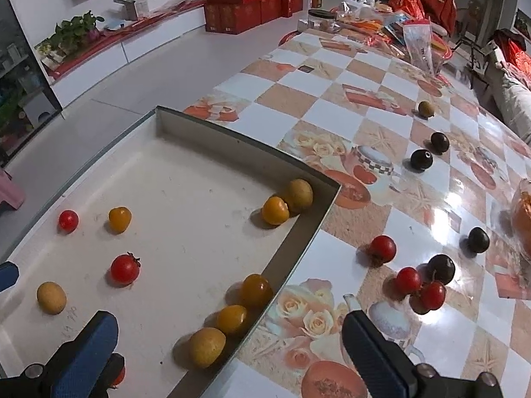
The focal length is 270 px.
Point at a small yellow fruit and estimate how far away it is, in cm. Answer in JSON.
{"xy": [207, 342], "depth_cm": 15.1}
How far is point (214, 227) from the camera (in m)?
0.217
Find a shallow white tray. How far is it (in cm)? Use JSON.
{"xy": [193, 180], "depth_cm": 24.3}
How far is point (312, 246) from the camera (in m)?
0.207
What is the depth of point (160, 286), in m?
0.195
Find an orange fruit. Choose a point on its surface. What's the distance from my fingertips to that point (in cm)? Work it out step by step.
Where the fingertips would meet: pixel (231, 311), depth: about 12.9 cm
Orange fruit: pixel (231, 320), depth: about 16.3 cm
Ahead = object depth - fingertip depth = 16.3 - 12.9 = 3.4 cm
Right of the fingertips: about 0.1 cm
Down from the fingertips: about 1.5 cm
Straight-line distance = sqrt(ahead^2 + right^2 + down^2) = sqrt(3.4^2 + 0.1^2 + 1.5^2) = 3.7 cm
